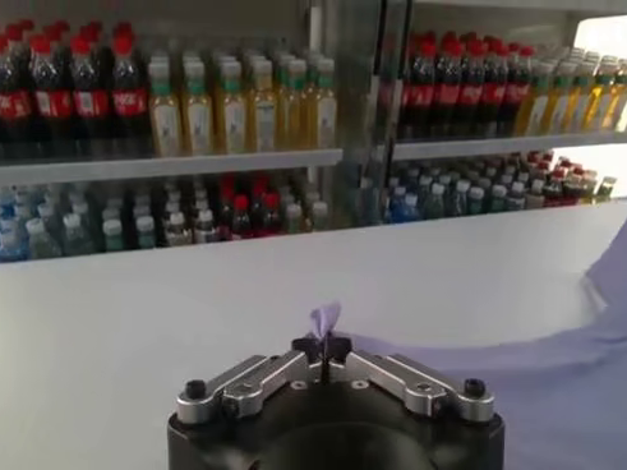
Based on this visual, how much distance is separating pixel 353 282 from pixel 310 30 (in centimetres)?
101.6

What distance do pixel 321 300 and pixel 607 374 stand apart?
0.227m

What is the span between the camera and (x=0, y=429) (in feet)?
0.807

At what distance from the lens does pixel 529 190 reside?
51.06 inches

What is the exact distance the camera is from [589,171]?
142.2 centimetres

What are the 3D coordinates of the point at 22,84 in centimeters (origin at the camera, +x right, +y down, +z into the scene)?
(-55.1, -28.3, 77.0)

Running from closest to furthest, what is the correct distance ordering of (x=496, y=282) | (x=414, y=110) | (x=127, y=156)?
(x=496, y=282)
(x=127, y=156)
(x=414, y=110)

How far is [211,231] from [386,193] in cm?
42.4

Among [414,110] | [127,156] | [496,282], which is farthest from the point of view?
[414,110]

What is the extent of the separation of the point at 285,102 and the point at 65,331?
29.57 inches

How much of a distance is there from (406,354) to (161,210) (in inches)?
34.94

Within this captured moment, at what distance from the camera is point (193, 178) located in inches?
45.01

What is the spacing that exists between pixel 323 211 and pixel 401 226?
0.573 metres

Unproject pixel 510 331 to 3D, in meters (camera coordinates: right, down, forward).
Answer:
(0.166, 0.082, 0.361)

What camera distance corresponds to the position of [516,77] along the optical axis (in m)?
1.121

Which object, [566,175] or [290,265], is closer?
[290,265]

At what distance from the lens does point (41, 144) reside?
82.8cm

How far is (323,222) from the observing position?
1.098 meters

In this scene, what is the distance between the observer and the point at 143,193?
3.557ft

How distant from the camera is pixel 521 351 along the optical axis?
1.097 ft

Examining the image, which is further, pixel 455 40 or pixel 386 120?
pixel 455 40

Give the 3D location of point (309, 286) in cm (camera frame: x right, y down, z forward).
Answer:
(-0.4, 4.9, 39.7)

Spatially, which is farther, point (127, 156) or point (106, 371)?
point (127, 156)
